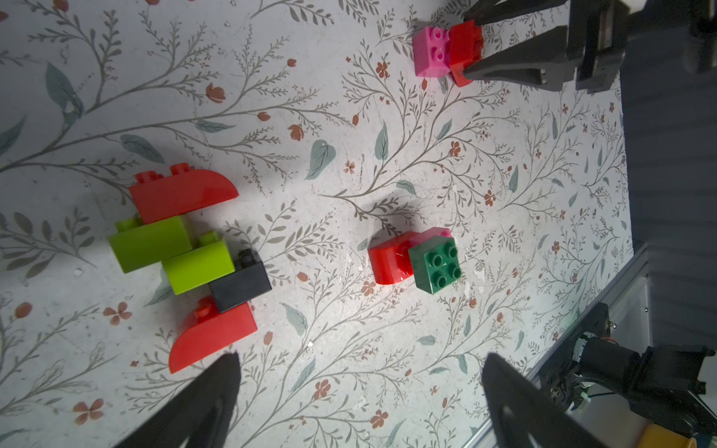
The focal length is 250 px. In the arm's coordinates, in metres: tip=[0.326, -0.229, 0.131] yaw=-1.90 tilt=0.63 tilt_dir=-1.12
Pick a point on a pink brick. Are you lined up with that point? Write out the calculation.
Pink brick: at (431, 39)
Spot straight below the gripper: (291, 287)
Error right in the picture ≈ 0.122 m
Error up in the picture ≈ 0.198 m
Picture right, in the arm's axes = (cos(yaw), sin(yaw)) = (cos(-1.90), sin(-1.90)) = (-0.323, -0.946)
Picture up, in the arm's axes = (-sin(yaw), cos(yaw)) = (0.946, -0.323)
Move = error right · picture right + error up · picture up = 0.122 · (-0.323, -0.946) + 0.198 · (0.946, -0.323) = (0.148, -0.179) m
New position = tip + move = (0.326, -0.229) + (0.148, -0.179) = (0.474, -0.408) m
Distance to move = √(0.148² + (-0.179)²) = 0.232 m
Lined up (within 0.02 m)? 0.232 ≥ 0.02, so no
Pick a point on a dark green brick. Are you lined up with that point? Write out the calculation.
Dark green brick: at (434, 255)
Spot straight below the gripper: (291, 287)
Error right in the picture ≈ 0.090 m
Error up in the picture ≈ 0.024 m
Picture right, in the arm's axes = (cos(yaw), sin(yaw)) = (cos(-1.90), sin(-1.90)) = (-0.323, -0.946)
Picture up, in the arm's axes = (-sin(yaw), cos(yaw)) = (0.946, -0.323)
Move = error right · picture right + error up · picture up = 0.090 · (-0.323, -0.946) + 0.024 · (0.946, -0.323) = (-0.006, -0.093) m
New position = tip + move = (0.326, -0.229) + (-0.006, -0.093) = (0.320, -0.322) m
Distance to move = √((-0.006)² + (-0.093)²) = 0.093 m
Lined up (within 0.02 m)? 0.093 ≥ 0.02, so no
